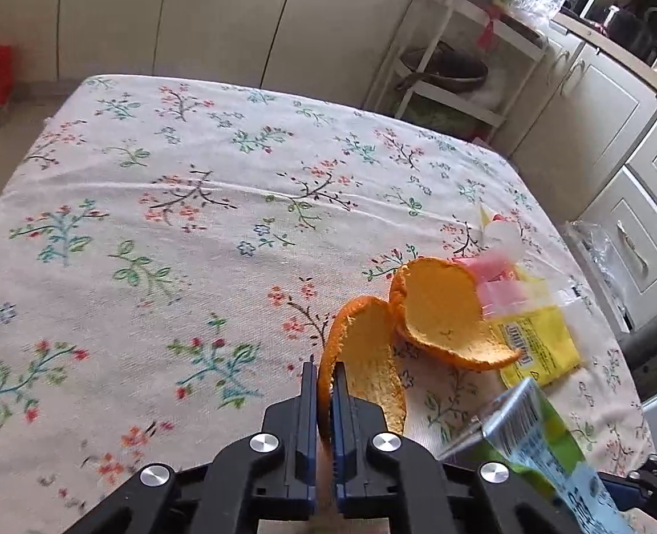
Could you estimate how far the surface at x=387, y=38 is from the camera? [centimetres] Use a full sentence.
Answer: The photo places the surface at x=387, y=38 at a depth of 94.7 centimetres.
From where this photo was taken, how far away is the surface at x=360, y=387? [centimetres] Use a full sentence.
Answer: From the look of it, the surface at x=360, y=387 is 12.3 centimetres from the camera.
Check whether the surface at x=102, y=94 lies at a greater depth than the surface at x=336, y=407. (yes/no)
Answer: Yes.
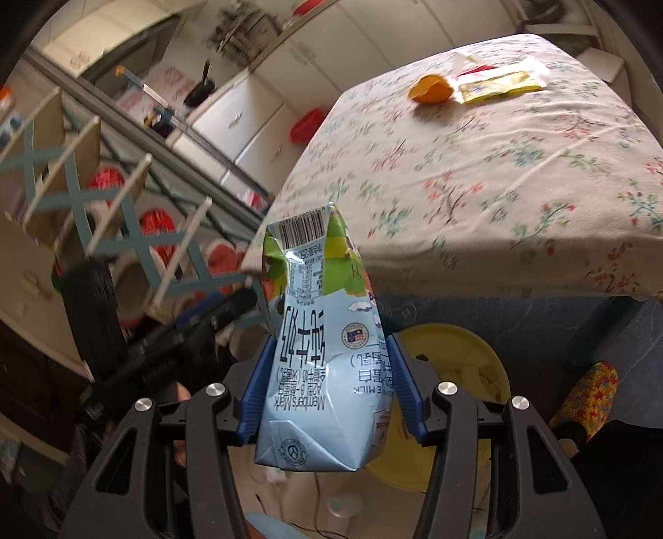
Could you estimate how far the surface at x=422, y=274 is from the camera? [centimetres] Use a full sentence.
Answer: The photo places the surface at x=422, y=274 at a depth of 16.4 centimetres.
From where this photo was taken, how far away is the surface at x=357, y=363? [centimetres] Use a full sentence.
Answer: From the look of it, the surface at x=357, y=363 is 9.9 centimetres from the camera.
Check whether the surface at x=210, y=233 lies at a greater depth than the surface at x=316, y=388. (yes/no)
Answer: Yes.
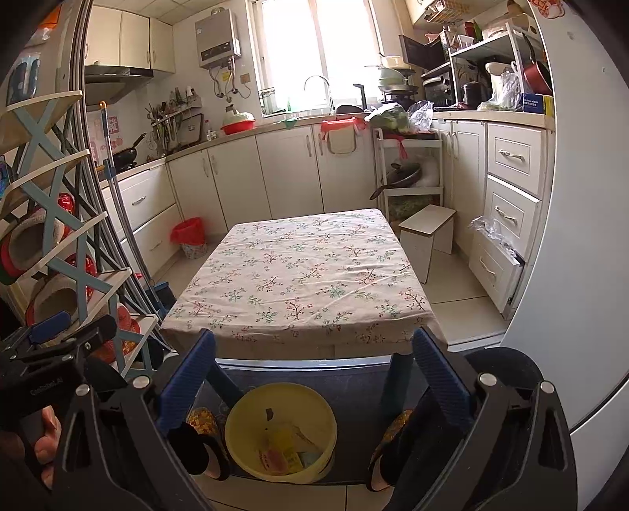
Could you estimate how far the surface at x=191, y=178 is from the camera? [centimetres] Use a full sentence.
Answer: The photo places the surface at x=191, y=178 at a depth of 151.6 centimetres.
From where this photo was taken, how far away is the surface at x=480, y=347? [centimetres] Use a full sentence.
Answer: From the look of it, the surface at x=480, y=347 is 68.5 centimetres from the camera.
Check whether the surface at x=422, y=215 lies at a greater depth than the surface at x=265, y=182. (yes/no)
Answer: No.
